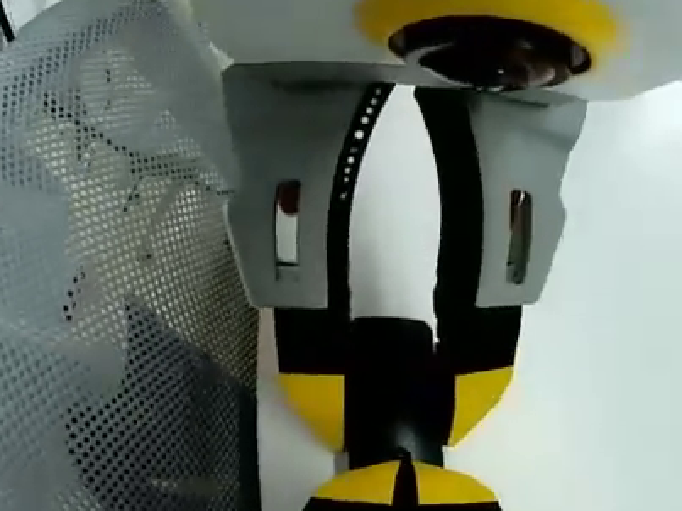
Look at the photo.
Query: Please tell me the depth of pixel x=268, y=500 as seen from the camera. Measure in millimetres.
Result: Around 123 mm.
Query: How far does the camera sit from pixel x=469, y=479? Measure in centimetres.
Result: Around 8.0 cm.
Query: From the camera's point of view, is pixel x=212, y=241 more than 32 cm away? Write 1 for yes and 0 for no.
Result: 0
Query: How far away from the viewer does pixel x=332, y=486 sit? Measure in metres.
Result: Around 0.081 m.
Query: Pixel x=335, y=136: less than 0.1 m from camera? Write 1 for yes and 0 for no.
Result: 1
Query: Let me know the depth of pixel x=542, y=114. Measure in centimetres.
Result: Around 6.8 cm.
